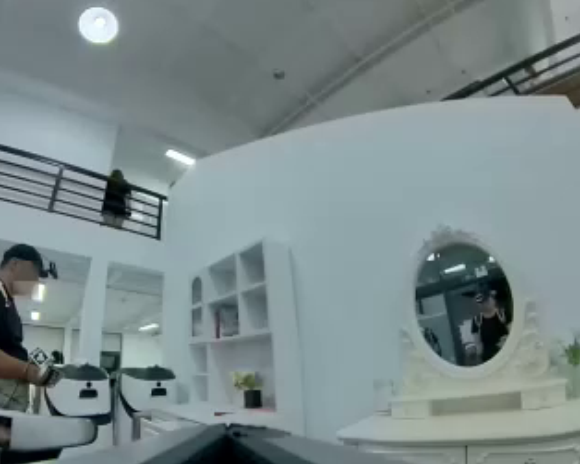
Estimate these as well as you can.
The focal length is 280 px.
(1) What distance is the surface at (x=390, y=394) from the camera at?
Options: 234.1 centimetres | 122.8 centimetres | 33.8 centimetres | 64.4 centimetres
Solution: 122.8 centimetres
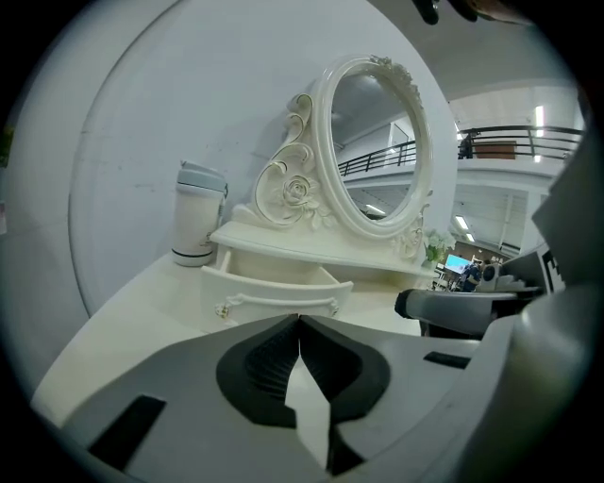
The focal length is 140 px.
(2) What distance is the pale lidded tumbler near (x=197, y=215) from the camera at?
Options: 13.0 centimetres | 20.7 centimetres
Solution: 20.7 centimetres
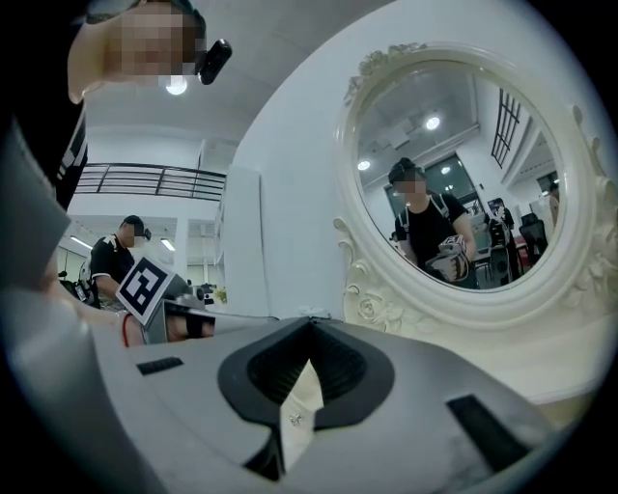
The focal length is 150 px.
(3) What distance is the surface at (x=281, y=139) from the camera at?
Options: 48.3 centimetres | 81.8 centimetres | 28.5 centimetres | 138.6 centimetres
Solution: 81.8 centimetres
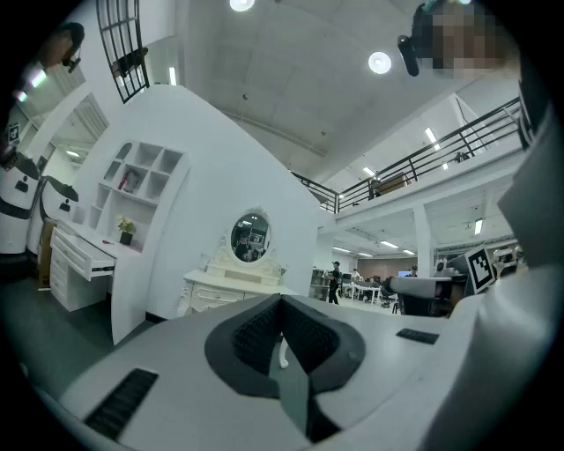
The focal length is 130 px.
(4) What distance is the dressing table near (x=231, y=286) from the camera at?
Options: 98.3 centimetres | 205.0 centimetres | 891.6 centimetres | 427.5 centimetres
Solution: 98.3 centimetres
